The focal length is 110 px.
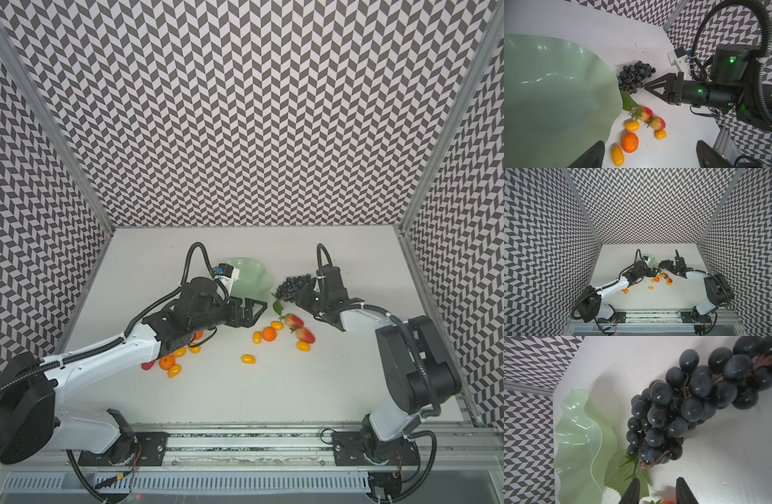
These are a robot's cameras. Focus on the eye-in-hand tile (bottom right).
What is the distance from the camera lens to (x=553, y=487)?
1.965 feet

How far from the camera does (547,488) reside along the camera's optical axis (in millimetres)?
584

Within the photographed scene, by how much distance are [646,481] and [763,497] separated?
0.386 ft

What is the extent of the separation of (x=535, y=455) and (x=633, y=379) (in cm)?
65.6

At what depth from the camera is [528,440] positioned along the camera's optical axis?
56.2cm

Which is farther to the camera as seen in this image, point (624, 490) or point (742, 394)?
point (624, 490)

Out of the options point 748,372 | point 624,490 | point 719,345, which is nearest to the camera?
point 748,372

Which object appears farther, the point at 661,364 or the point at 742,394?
the point at 661,364

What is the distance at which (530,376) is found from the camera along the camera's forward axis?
1.710 ft

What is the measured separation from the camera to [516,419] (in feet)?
1.79

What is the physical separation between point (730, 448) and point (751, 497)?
0.04m

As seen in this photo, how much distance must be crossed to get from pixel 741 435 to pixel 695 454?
0.04m

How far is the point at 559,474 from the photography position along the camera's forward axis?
0.27 meters

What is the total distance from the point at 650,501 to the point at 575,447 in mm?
223

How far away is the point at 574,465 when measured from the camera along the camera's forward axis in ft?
0.92

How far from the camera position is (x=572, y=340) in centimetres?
36.6

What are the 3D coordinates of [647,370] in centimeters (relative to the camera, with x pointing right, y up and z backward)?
(1.6, 7.1, -16.8)

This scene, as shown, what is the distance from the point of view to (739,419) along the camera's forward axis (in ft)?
0.30

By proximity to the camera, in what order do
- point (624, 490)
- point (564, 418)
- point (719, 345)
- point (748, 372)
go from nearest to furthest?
1. point (748, 372)
2. point (719, 345)
3. point (624, 490)
4. point (564, 418)

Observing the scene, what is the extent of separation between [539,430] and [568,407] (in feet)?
1.61

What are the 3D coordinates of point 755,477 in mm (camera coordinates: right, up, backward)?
(98, -45, -84)

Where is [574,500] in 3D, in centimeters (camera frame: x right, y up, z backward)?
(-12.4, -14.9, -23.1)
